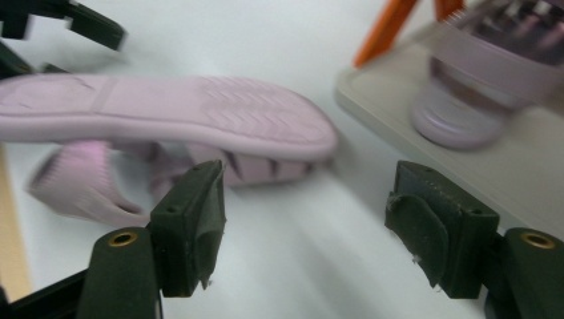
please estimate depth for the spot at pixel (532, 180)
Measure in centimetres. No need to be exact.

17 cm

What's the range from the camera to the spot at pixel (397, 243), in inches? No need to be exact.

6 in

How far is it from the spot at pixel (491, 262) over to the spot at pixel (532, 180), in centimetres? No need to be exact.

14 cm

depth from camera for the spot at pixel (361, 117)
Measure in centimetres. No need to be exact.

21 cm

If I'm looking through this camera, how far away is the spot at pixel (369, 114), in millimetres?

201 mm

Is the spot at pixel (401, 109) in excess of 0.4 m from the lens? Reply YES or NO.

NO

